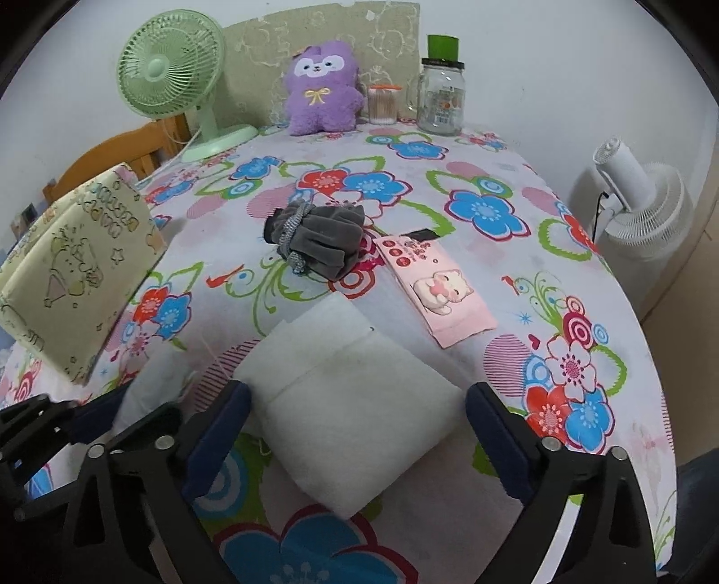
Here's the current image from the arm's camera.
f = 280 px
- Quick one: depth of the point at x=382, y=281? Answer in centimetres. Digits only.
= 16.9
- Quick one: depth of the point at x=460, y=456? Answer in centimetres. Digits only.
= 10.2
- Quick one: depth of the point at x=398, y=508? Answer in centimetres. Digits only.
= 9.0
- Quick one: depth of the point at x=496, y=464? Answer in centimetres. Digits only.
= 7.4
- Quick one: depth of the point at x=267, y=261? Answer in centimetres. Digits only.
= 18.7
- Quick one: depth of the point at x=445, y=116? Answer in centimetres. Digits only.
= 35.2
